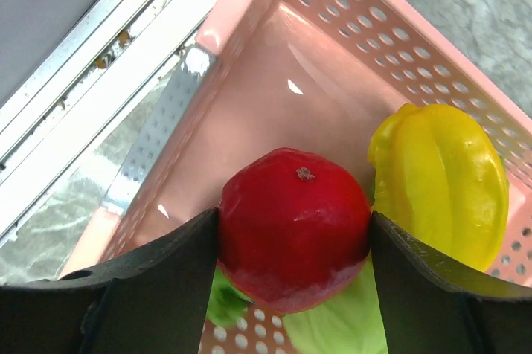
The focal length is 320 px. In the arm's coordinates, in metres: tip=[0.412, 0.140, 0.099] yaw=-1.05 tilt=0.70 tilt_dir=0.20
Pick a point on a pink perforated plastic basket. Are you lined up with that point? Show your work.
Pink perforated plastic basket: at (327, 61)
Where the gripper would land if lowered straight down: (297, 218)
Error right in the picture: about 0.040 m
Error up in the picture: about 0.080 m
Picture right, in the arm's axes = (cos(yaw), sin(yaw)) = (cos(-1.05), sin(-1.05)) = (0.498, -0.867)
Picture up, in the arm's axes = (-sin(yaw), cos(yaw)) = (0.867, 0.498)
Move = error right * picture right + error up * picture up = 0.040 * (0.498, -0.867) + 0.080 * (0.867, 0.498) = (0.089, 0.005) m
Goal = tip + move = (0.412, 0.140) + (0.089, 0.005) = (0.501, 0.145) m
Length of the move = sqrt(0.089^2 + 0.005^2) = 0.089 m
Lined up (within 0.02 m)? 0.089 >= 0.02, so no
